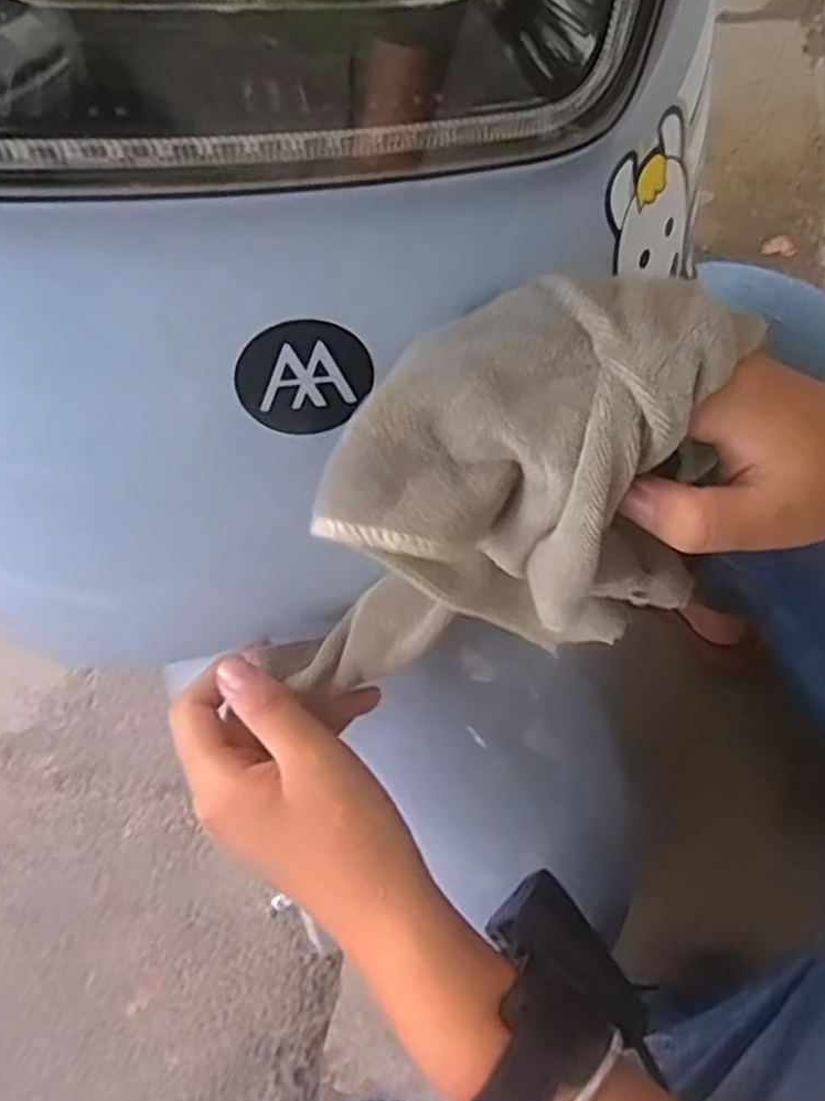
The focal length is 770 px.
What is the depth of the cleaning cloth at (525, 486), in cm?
24.9
